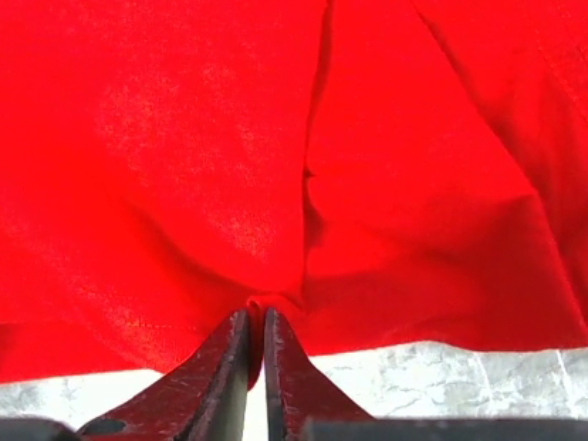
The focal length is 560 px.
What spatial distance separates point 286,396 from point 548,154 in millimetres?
104

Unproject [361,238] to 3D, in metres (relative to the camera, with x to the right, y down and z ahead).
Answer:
(0.019, 0.005, 0.157)

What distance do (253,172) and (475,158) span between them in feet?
0.189

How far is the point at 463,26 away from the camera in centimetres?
14.8

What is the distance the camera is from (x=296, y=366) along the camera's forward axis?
10.3 cm

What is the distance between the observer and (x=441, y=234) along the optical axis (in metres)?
0.148

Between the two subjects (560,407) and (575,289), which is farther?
(560,407)

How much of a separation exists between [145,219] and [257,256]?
36 mm

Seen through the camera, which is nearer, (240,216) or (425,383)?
(240,216)

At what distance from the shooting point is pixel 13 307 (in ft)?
0.567

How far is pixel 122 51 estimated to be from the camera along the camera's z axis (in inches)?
6.20

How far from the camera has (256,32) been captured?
0.496 ft

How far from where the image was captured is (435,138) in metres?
0.144

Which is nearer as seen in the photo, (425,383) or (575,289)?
(575,289)

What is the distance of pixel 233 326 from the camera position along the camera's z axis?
0.137 metres

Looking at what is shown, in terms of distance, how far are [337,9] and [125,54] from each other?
2.34 inches

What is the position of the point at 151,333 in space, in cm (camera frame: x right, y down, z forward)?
(-4.2, 3.3, 16.1)

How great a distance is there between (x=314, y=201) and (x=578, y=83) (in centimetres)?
7.3

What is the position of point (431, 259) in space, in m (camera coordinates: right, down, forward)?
(0.038, 0.011, 0.155)

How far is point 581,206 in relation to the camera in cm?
14.9
